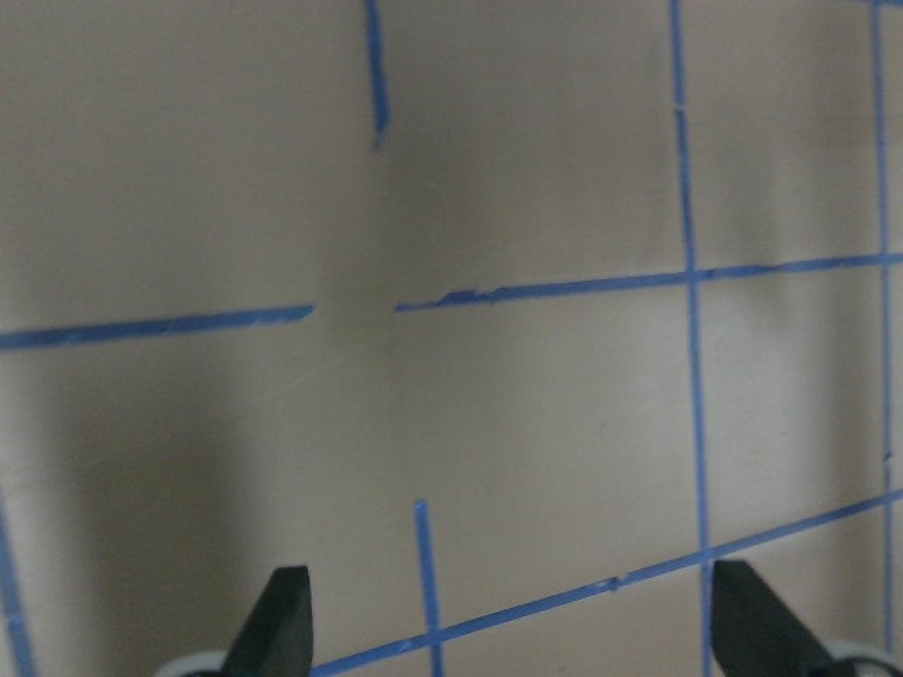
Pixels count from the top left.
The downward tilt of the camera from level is 72 degrees.
